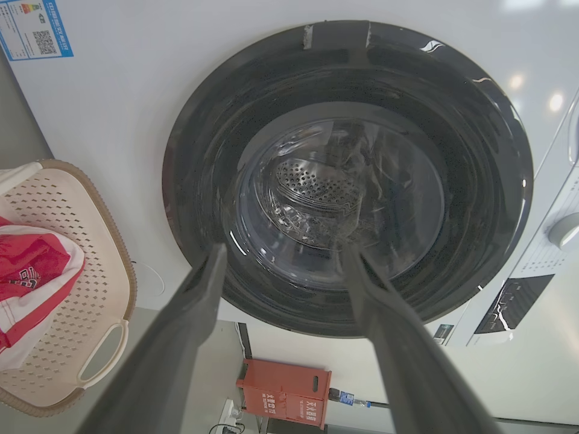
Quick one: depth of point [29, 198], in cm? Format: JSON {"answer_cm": 39.1}
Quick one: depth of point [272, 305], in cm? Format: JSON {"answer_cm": 55.2}
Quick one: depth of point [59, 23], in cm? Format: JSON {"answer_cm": 35.0}
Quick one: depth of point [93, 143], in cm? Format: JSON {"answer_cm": 44.6}
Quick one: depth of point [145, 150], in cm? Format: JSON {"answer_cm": 43.9}
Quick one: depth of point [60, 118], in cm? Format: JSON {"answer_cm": 42.8}
